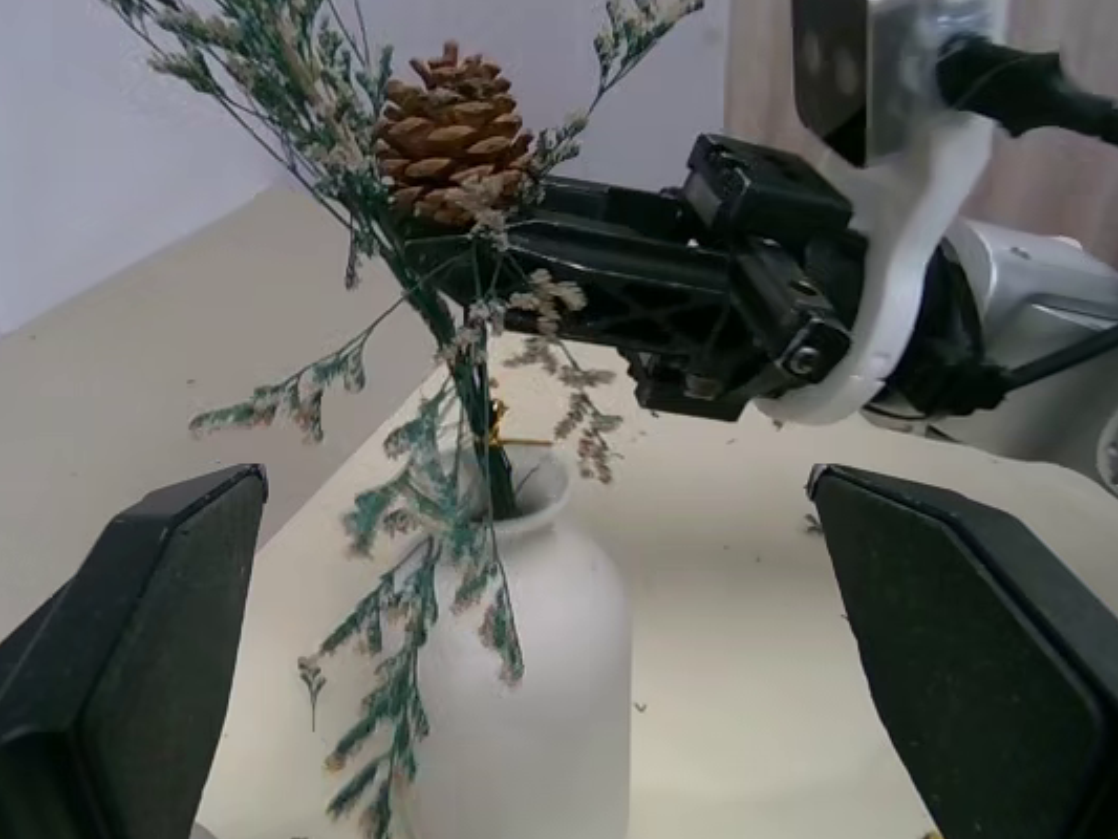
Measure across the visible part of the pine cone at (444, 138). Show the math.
Actual size ≈ 3.0 cm
Edges: (379, 165), (514, 111)
Apparent size = √((514 - 379)² + (165 - 111)²) = 145 px
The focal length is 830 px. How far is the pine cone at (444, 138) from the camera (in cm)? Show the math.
Depth = focal length × actual size / apparent size = 830 × 3.0 / 145 = 17.2 cm
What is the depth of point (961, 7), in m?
0.161
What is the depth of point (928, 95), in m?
0.169
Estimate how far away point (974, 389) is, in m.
0.214
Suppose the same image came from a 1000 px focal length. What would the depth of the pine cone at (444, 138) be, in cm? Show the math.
Depth = focal length × actual size / apparent size = 1000 × 3.0 / 145 = 20.7 cm
